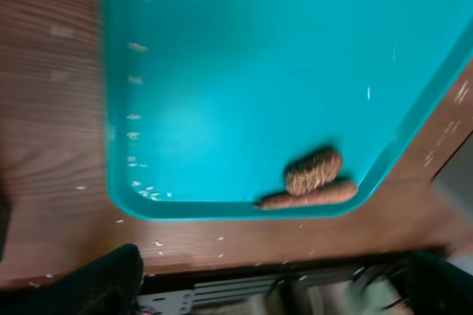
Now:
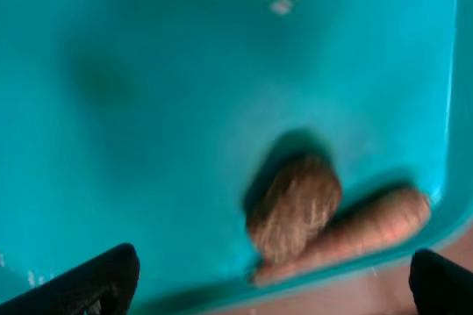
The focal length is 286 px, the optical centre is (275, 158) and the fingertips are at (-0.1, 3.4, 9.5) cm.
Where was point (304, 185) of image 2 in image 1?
[336, 160]
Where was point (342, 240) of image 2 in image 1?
[321, 195]
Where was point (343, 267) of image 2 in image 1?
[314, 209]
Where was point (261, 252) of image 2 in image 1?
[295, 186]
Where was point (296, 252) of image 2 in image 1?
[308, 191]
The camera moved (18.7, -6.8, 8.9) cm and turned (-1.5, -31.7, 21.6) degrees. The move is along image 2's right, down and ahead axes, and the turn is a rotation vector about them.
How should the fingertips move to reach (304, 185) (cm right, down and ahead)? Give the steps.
Same point in image 1: (336, 160)
Lens distortion: small
Without the rotation = (336, 160) rotated by (1.5, 31.7, -21.6) degrees = (536, 84)
Parallax in x = 536 − 304 = 232 px
Pixels from centre = 536 − 275 = 261 px
Depth = (focal length × move right − pixels from centre × move ahead) / parallax = (286 × 18.7 − 261 × 8.9) / 232 = (5348.2 − 2322.9) / 232 = 3025.3 / 232 = 13.0 cm
Right of the camera = (x − centre x) × depth / focal length = (304 − 275) × 13.0 / 286 = 1.3 cm
Down from the camera = (y − centre y) × depth / focal length = (185 − 158) × 13.0 / 286 = 1.2 cm
Offset = (right, down, depth) − fingertips = (1.3, 1.2, 13.0) − (-0.1, 3.4, 9.5) = (1.4, -2.2, 3.5) cm
Between the fingers? no
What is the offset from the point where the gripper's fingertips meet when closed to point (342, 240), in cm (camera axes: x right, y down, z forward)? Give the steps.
Same point in image 1: (321, 195)
Lens distortion: small
Without the rotation = (321, 195) rotated by (1.5, 31.7, -21.6) degrees = (531, 136)
Parallax in x = 531 − 342 = 189 px
Pixels from centre = 531 − 275 = 256 px
Depth = (focal length × move right − pixels from centre × move ahead) / parallax = (286 × 18.7 − 256 × 8.9) / 189 = (5348.2 − 2278.4) / 189 = 3069.8 / 189 = 16.2 cm
Right of the camera = (x − centre x) × depth / focal length = (342 − 275) × 16.2 / 286 = 3.8 cm
Down from the camera = (y − centre y) × depth / focal length = (240 − 158) × 16.2 / 286 = 4.6 cm
Offset = (right, down, depth) − fingertips = (3.8, 4.6, 16.2) − (-0.1, 3.4, 9.5) = (3.9, 1.2, 6.7) cm
Between the fingers? no
